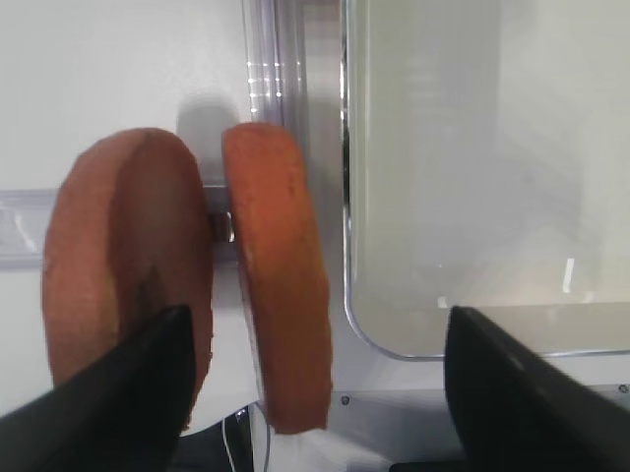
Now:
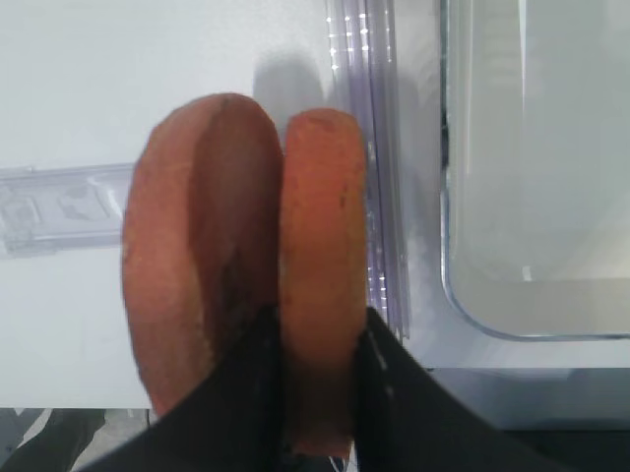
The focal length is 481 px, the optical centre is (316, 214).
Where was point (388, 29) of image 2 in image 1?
[300, 79]
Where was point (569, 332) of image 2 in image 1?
hidden
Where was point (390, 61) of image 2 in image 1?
[302, 107]
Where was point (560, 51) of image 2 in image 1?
[441, 111]
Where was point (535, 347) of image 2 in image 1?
[427, 367]
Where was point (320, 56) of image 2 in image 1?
[240, 101]
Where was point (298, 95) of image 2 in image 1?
[219, 133]
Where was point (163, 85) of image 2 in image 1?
[88, 115]
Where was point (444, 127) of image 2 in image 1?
[346, 167]
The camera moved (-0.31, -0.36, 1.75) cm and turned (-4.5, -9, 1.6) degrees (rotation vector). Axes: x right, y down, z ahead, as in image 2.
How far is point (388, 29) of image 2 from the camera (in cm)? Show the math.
Match in image 1: (300, 79)
Lens distortion: small
With the camera's turn undone = (300, 79) rotated by (4.5, 9, -1.6) degrees = (372, 36)
Disparity in x = 372 - 388 = -16 px
Pixels from centre = 372 - 316 = 56 px
Depth = (focal length * move right - pixels from centre * move ahead) / disparity = (481 * (-0.31) - 56 * 1.75) / (-16) = (-149.11 - 98) / (-16) = -247.11 / (-16) = 15.4 cm
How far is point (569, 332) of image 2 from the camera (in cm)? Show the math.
Match in image 1: hidden, so can't triangulate
Depth ≈ 17.5 cm
